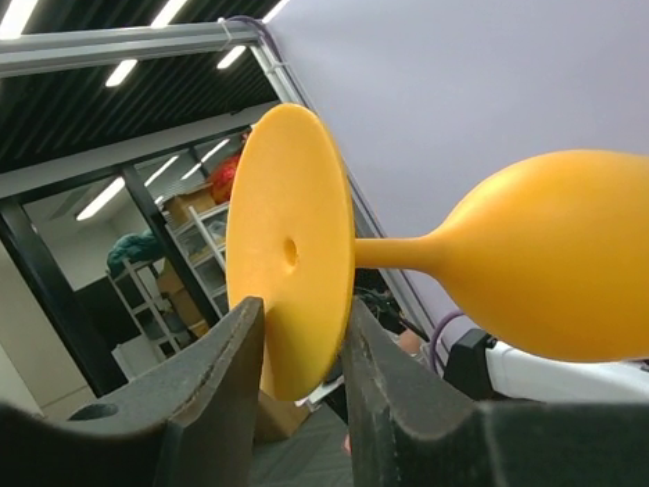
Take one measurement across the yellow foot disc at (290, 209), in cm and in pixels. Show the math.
Real span ≈ 7.3 cm
Endpoints: (290, 104), (290, 400)
Span in the image = 400 - 104 = 296 px
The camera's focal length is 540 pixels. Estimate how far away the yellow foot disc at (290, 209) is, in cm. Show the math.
Depth = focal length · real span / span in the image = 540 · 7.3 / 296 = 13.3 cm
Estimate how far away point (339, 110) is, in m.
0.863
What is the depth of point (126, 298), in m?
4.663
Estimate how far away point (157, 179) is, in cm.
476.6
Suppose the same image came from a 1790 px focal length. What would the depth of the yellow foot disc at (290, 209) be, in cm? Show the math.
Depth = focal length · real span / span in the image = 1790 · 7.3 / 296 = 44.1 cm
